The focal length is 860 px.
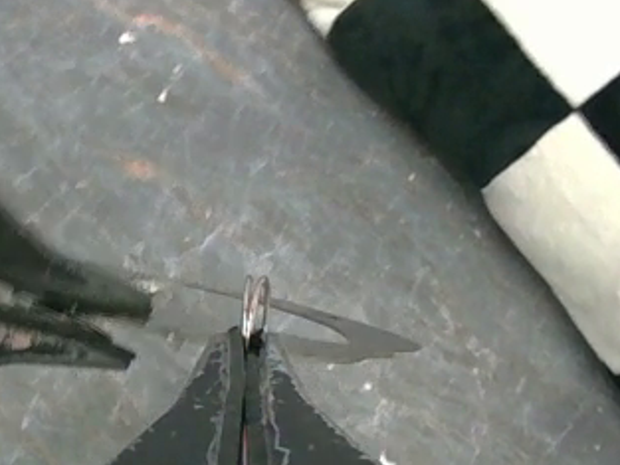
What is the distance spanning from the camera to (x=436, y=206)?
0.596 m

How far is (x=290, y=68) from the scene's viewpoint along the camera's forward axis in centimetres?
59.7

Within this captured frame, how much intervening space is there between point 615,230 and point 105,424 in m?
0.298

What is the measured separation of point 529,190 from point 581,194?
0.032m

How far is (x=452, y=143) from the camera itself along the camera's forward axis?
0.539 metres

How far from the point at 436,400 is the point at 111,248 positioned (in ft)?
0.723

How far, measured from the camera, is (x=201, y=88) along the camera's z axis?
1.848 ft

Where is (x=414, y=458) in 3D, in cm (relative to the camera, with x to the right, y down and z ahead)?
(6.2, 13.6, 51.5)

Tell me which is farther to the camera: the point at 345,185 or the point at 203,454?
the point at 345,185

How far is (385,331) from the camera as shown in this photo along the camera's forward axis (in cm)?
53.8

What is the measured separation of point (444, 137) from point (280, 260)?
128 mm

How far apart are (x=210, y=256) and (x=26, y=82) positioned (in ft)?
0.512

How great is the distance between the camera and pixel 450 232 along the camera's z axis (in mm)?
592

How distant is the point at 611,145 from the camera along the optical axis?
1.539 feet

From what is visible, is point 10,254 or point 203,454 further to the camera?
point 10,254

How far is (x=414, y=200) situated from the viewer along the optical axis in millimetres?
591

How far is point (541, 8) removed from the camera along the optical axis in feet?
1.581

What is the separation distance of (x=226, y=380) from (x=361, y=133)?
0.492 m

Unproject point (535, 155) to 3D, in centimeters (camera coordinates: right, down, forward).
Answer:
(12.6, -4.3, 49.3)

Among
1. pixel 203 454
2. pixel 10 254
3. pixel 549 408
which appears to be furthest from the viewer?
pixel 549 408

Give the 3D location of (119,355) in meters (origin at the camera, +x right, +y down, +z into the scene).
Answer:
(-0.040, 0.026, 0.175)

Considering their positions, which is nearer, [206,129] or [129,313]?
[129,313]

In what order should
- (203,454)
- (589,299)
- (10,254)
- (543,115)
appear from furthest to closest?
1. (589,299)
2. (543,115)
3. (10,254)
4. (203,454)
